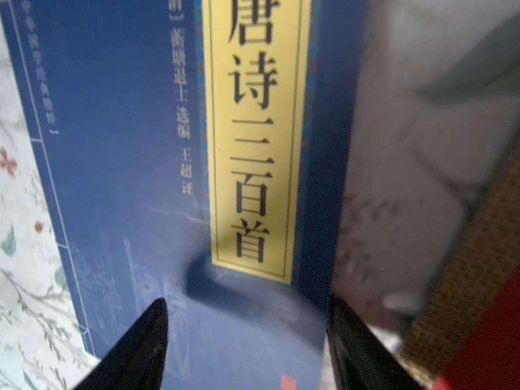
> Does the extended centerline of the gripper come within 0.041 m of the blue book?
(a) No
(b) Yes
(a) No
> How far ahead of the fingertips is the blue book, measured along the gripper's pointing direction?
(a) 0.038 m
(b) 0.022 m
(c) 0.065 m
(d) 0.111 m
(b) 0.022 m
